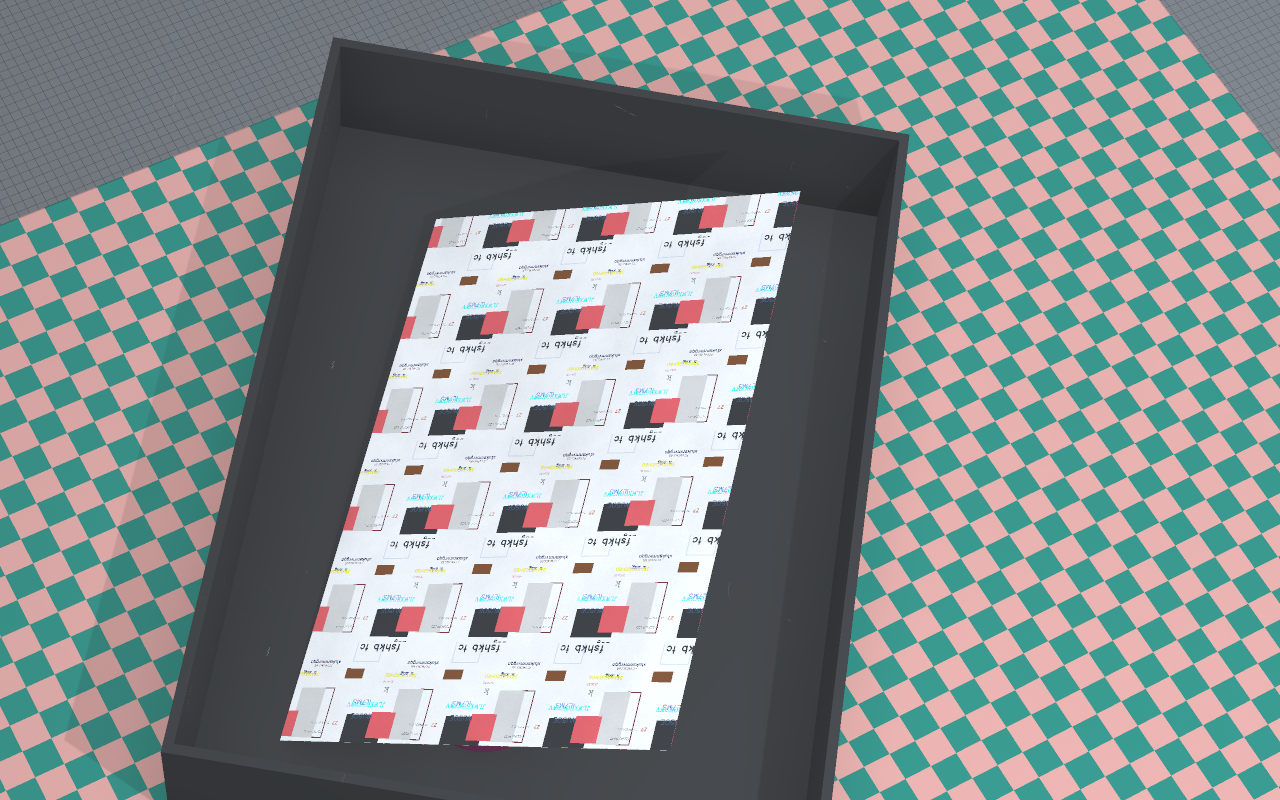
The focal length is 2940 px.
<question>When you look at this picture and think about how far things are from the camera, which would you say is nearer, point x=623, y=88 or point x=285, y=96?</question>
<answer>Point x=623, y=88.</answer>
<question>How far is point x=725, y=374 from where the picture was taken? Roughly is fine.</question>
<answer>139 centimetres.</answer>
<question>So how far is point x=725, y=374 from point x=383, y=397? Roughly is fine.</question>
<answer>19 centimetres.</answer>
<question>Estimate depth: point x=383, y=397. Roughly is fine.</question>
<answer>148 centimetres.</answer>
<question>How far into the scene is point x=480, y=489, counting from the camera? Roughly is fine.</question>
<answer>142 centimetres.</answer>
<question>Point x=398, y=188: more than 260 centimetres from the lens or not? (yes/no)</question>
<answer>No.</answer>
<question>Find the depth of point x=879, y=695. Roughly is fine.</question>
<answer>143 centimetres.</answer>
